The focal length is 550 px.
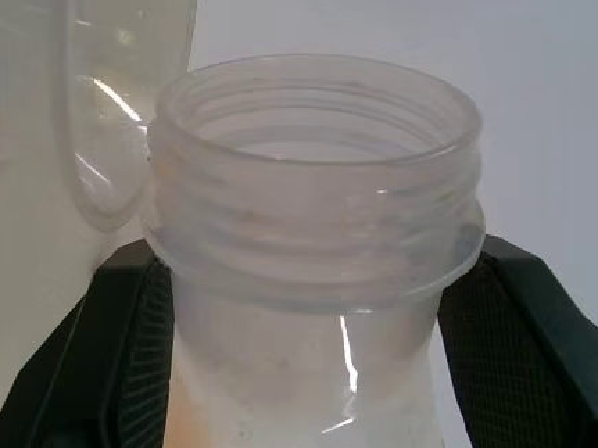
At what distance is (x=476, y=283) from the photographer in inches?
3.14

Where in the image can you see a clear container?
(317, 197)

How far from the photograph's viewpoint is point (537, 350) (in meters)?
0.067

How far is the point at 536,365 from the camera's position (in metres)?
0.067

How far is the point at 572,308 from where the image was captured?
75 millimetres

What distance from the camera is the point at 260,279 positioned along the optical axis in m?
0.074

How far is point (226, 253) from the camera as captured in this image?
75 mm

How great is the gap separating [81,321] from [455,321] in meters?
0.053

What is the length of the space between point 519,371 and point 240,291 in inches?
1.42

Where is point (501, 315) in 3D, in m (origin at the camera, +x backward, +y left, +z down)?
(-0.074, -0.026, 0.012)

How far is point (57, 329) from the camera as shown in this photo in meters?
0.067

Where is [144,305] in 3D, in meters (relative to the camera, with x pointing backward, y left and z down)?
(-0.070, 0.020, 0.011)

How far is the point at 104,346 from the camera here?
0.206ft
